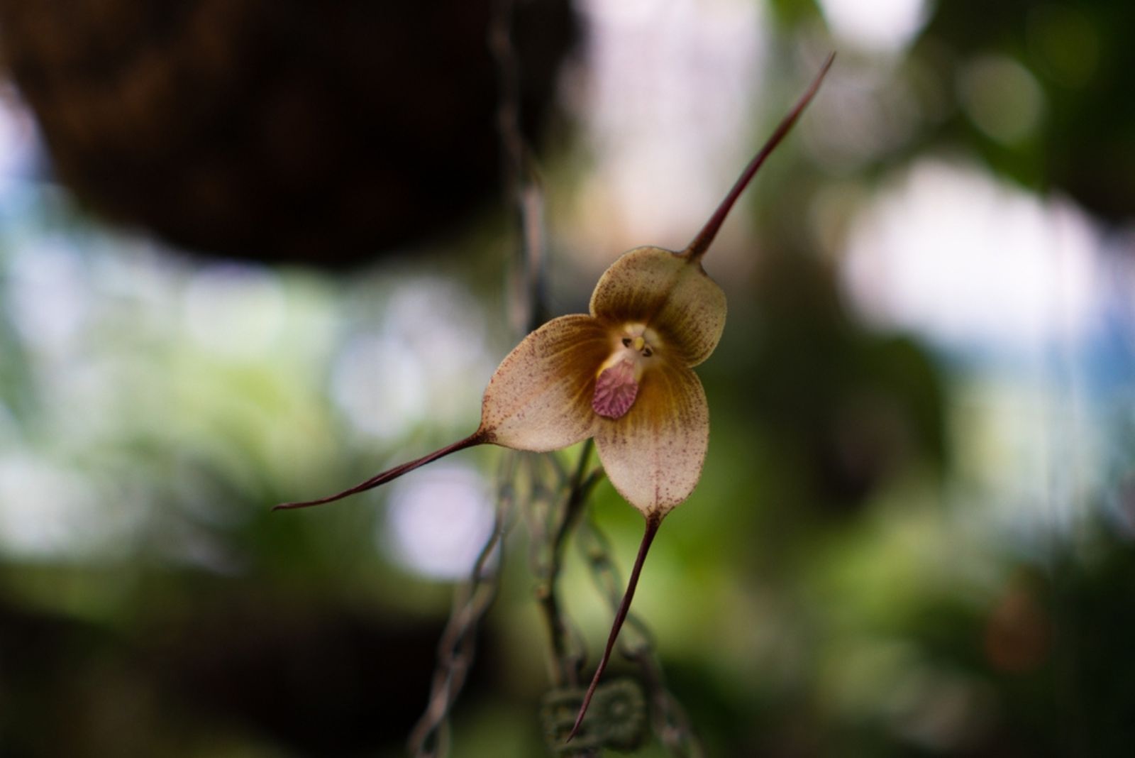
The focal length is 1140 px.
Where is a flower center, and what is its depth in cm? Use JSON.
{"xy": [622, 372], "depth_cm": 19.3}
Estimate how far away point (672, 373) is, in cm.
18.9
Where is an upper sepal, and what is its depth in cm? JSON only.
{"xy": [664, 301], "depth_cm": 18.5}
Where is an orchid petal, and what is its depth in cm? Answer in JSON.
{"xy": [657, 441], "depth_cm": 18.7}
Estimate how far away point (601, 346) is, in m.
0.20
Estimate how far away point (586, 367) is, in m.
0.20
